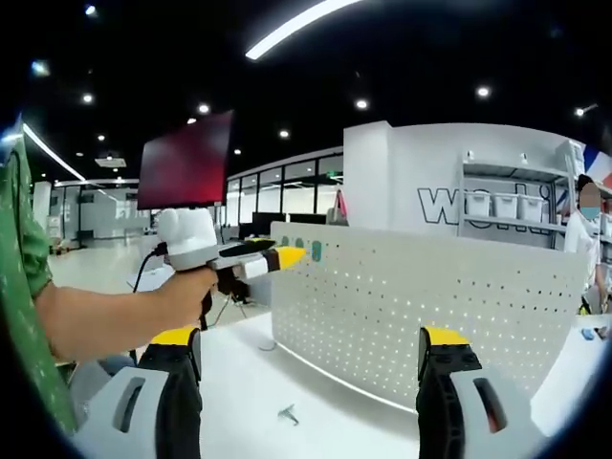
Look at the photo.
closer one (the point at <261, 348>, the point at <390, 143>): the point at <261, 348>
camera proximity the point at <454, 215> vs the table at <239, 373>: the table at <239, 373>
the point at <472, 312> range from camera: 21.8cm
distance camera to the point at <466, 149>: 184.6cm
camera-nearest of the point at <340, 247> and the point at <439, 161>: the point at <340, 247>
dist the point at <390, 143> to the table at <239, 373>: 292.2cm
